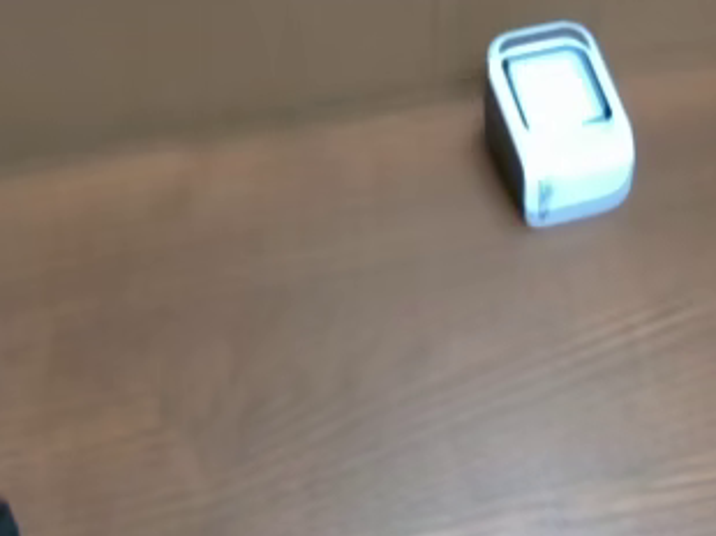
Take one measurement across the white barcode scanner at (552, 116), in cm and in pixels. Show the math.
Physical size ≈ 15.5 cm
Edges: (523, 28), (586, 216)
Apparent size = √((586 − 523)² + (216 − 28)²) = 198 px
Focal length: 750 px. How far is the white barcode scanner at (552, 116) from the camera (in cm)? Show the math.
Distance from the camera = focal length × physical size ÷ apparent size = 750 × 15.5 ÷ 198 = 58.7 cm
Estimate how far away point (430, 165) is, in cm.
63.3
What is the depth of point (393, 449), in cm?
48.0
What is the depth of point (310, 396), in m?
0.504
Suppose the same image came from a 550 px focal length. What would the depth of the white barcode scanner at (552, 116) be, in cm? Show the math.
Distance from the camera = focal length × physical size ÷ apparent size = 550 × 15.5 ÷ 198 = 43.1 cm
